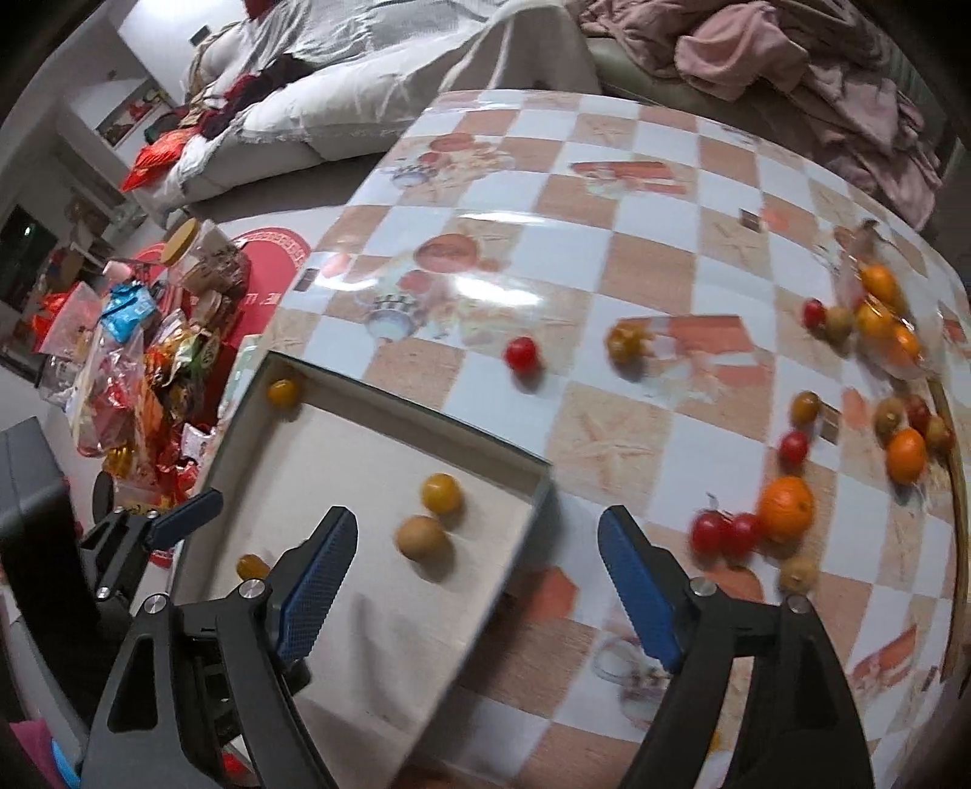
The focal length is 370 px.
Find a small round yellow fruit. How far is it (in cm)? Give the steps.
Pixel: (440, 491)
Endpoints: (421, 499), (459, 487)
Size in the image = √((459 - 421)² + (499 - 487)²) = 40 px
Physical size ≈ 2.1 cm
Depth = focal length · physical size / size in the image = 370 · 2.1 / 40 = 19.4 cm
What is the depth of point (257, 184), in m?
1.495
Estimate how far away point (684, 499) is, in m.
0.179
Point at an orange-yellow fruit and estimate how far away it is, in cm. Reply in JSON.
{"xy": [787, 505], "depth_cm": 13.8}
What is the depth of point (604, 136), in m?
0.281
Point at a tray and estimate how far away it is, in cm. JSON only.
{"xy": [402, 626], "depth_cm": 18.7}
